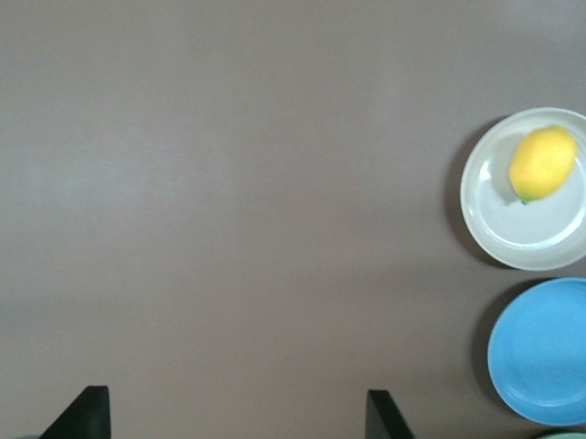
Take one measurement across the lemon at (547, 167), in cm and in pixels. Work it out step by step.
Physical span ≈ 6.7 cm
Edge pixels: (520, 141), (563, 183)
Span in the image = √((563 − 520)² + (183 − 141)²) = 60 px
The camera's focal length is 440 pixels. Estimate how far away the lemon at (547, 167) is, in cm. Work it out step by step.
Distance from the camera = focal length × physical span / span in the image = 440 × 6.7 / 60 = 49.1 cm
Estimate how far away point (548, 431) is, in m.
0.589
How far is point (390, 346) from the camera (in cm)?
58.3
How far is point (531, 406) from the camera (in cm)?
57.5
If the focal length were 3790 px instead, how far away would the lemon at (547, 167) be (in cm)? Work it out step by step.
Distance from the camera = focal length × physical span / span in the image = 3790 × 6.7 / 60 = 423.2 cm
